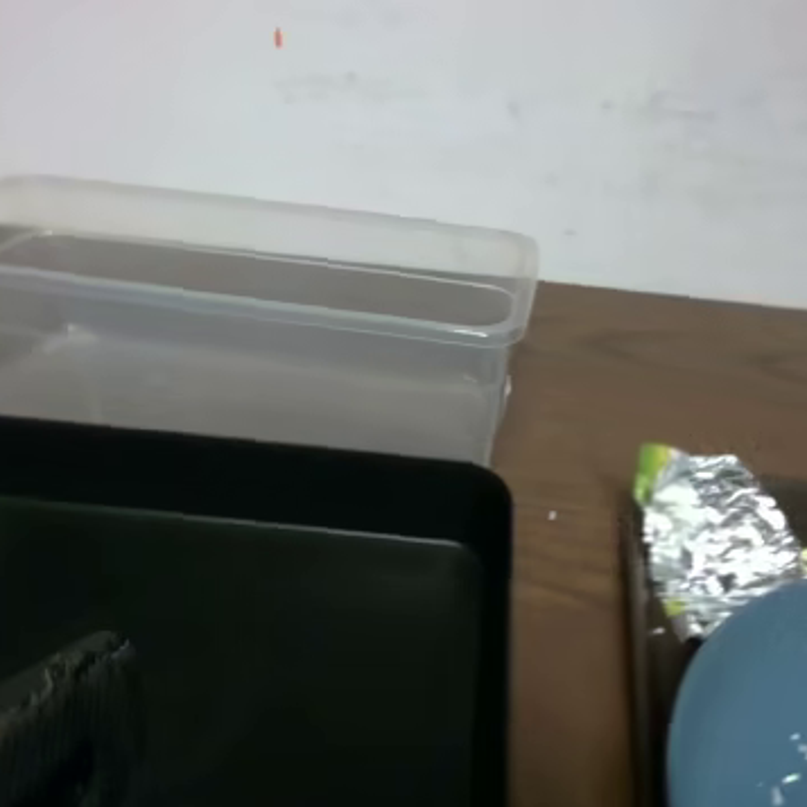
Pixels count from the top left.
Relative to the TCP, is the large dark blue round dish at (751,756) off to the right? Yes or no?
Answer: Yes.
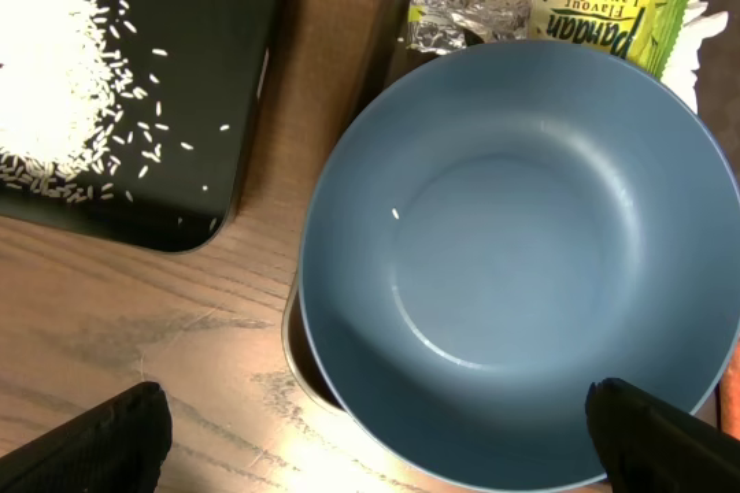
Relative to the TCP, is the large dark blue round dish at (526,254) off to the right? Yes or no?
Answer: Yes.
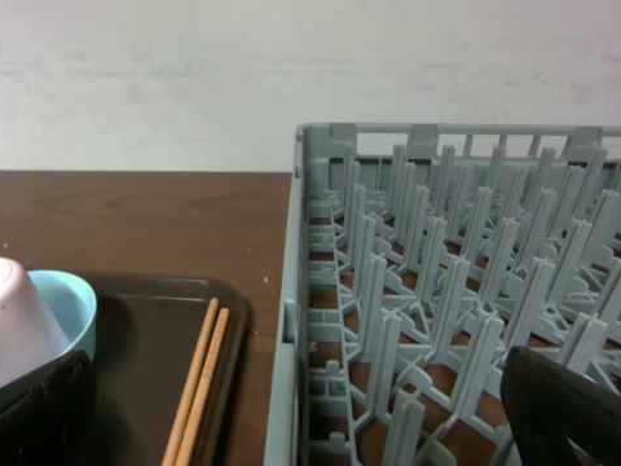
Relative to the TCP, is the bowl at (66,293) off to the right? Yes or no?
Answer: No.
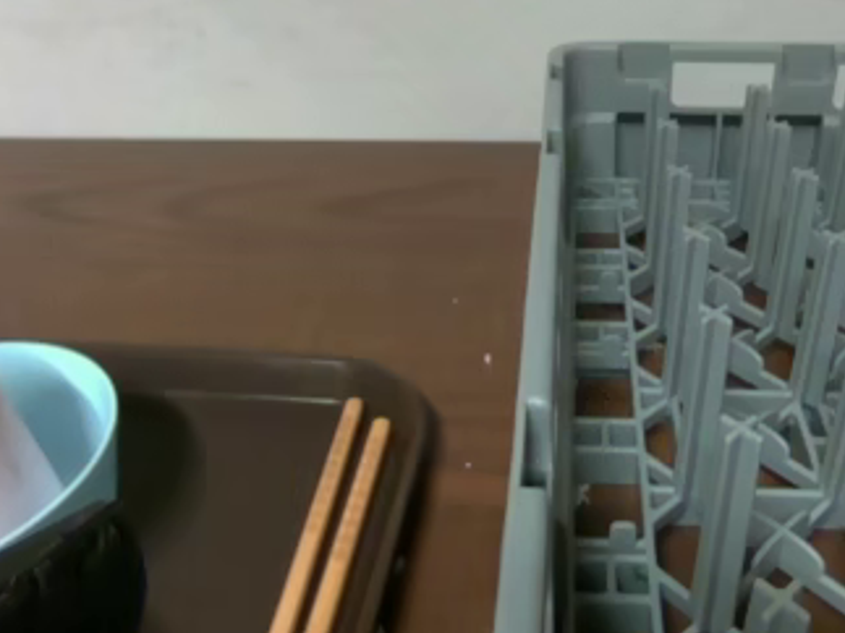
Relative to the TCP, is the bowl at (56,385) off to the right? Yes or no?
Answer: No.
